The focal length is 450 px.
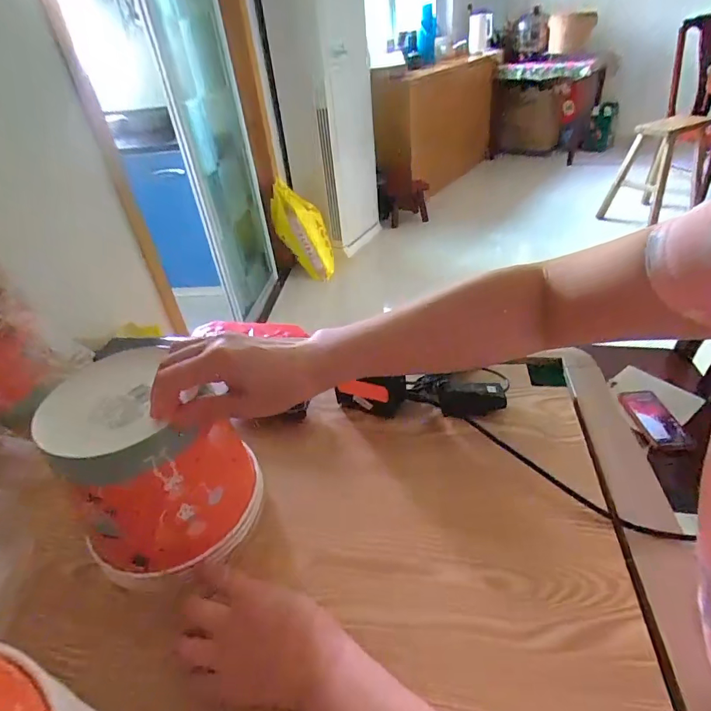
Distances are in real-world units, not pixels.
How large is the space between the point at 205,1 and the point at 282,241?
46.43 inches

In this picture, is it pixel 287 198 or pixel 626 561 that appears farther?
pixel 287 198

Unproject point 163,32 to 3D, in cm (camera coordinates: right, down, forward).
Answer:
(-68.7, -115.3, 160.5)

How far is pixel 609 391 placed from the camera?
3.344 feet

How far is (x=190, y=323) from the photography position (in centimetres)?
242.5

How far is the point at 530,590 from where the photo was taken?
0.363m

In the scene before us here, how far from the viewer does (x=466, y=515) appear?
1.368 feet

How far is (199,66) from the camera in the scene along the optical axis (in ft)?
6.083

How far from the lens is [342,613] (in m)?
0.359

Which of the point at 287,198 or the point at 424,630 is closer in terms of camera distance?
the point at 424,630

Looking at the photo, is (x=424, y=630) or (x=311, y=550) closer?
(x=424, y=630)

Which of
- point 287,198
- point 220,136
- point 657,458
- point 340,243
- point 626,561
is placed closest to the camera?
point 626,561

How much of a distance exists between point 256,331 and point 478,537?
2.467ft

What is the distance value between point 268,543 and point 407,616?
131 mm

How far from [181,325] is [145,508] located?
122.8cm

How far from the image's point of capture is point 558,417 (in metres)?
0.510

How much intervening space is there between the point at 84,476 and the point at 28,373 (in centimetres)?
32.5

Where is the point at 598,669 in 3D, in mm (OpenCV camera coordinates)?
(172, 221, 317)

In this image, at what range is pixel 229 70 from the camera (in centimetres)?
212.8

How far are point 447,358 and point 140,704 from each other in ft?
1.119

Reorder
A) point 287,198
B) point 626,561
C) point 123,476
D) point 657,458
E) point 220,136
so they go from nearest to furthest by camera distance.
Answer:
1. point 123,476
2. point 626,561
3. point 657,458
4. point 220,136
5. point 287,198

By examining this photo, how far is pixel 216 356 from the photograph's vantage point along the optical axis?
32.3cm

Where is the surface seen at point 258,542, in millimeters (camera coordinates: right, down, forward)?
(-85, 164, 394)
